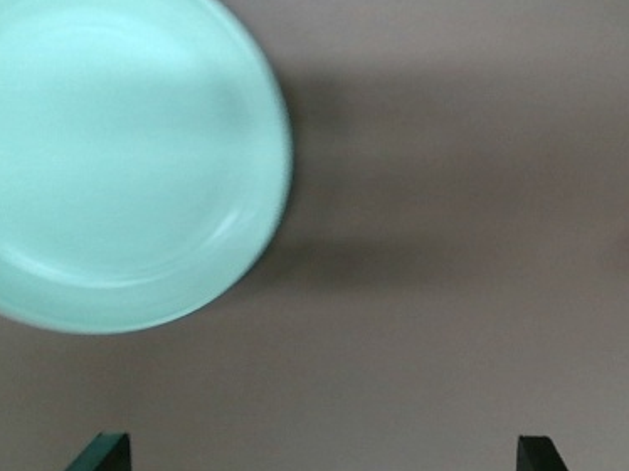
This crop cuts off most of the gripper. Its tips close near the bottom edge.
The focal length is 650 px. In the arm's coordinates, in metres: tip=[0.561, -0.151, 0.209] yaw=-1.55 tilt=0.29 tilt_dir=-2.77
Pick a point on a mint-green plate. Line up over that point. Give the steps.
Mint-green plate: pixel (76, 128)
Spot straight below the gripper: (308, 182)
Offset right in the picture ≈ -0.117 m
Offset up in the picture ≈ 0.036 m
Picture right, in the arm's axes = (cos(yaw), sin(yaw)) = (cos(-1.55), sin(-1.55)) = (0.021, -1.000)
Picture up, in the arm's axes = (-sin(yaw), cos(yaw)) = (1.000, 0.021)
Move = offset right * picture right + offset up * picture up = -0.117 * (0.021, -1.000) + 0.036 * (1.000, 0.021) = (0.034, 0.118) m
New position = tip + move = (0.561, -0.151) + (0.034, 0.118) = (0.595, -0.033) m
Length of the move = sqrt(0.034^2 + 0.118^2) = 0.123 m
Lined up before moving (within 0.02 m)? 0.123 >= 0.02, so no
